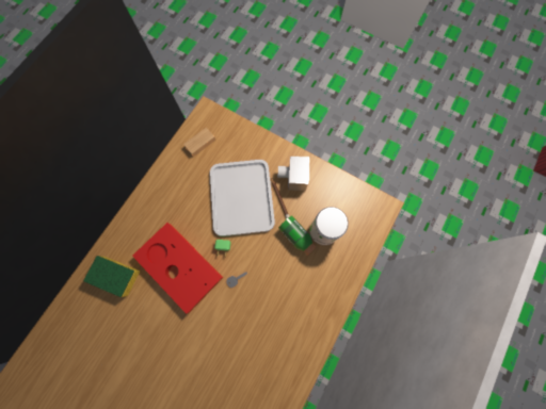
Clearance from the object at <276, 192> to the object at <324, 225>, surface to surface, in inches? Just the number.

2.2

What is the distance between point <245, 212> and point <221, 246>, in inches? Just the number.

4.3

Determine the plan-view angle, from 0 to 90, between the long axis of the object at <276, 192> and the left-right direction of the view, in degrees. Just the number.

69

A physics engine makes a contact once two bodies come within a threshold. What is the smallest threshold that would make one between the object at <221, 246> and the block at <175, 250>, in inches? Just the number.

1.0

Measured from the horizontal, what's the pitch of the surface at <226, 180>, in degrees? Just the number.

0

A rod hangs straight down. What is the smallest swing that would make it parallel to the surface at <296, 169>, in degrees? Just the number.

90

